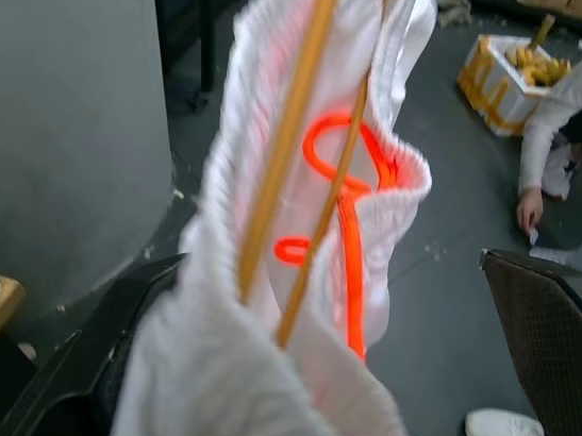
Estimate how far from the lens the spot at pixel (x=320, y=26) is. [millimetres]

Approx. 79mm

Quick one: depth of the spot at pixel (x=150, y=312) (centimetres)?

Approx. 7.1cm

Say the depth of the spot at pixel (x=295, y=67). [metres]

Approx. 0.086m

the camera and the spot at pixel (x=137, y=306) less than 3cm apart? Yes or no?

No

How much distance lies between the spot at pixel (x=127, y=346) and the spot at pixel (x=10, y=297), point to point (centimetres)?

Approx. 31.7cm

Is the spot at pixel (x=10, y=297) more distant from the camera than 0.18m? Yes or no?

Yes

